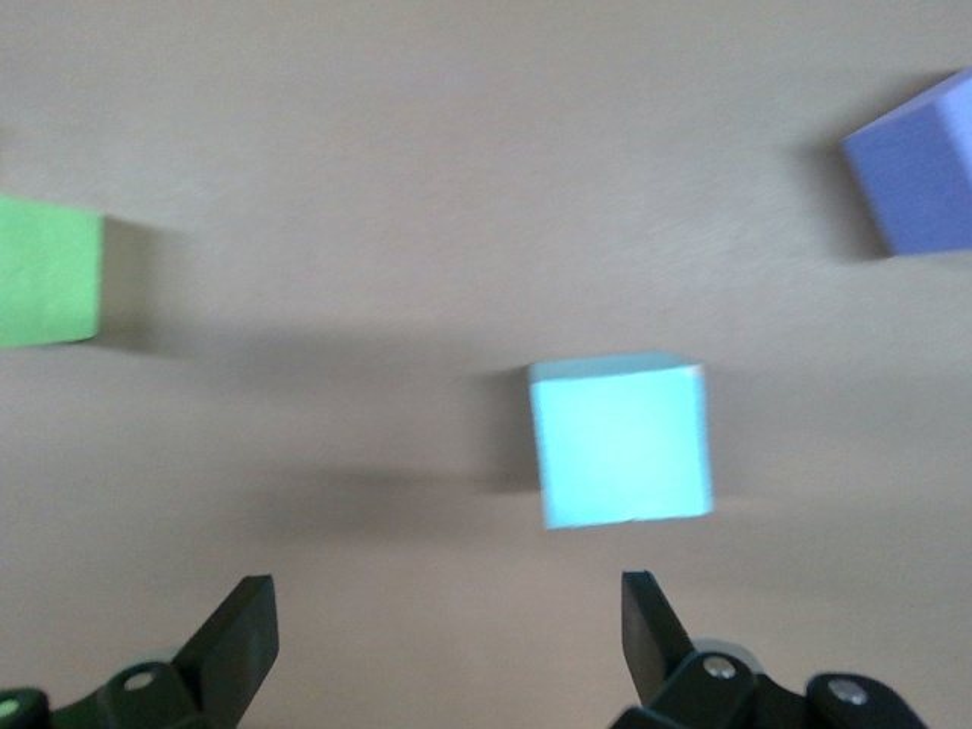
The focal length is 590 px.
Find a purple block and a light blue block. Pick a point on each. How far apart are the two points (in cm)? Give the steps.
Purple block: at (908, 158), depth ≈ 22.4 cm
Light blue block: at (618, 421), depth ≈ 21.5 cm
Difference in the image plane ≈ 15.2 cm
Depth difference = 22.4 − 21.5 = 0.9 cm
Total distance = √(difference in the image plane² + depth difference²) = √(15.2² + 0.9²) = 15.2 cm
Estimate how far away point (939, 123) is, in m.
0.205
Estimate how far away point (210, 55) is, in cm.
26.4
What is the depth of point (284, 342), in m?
0.278
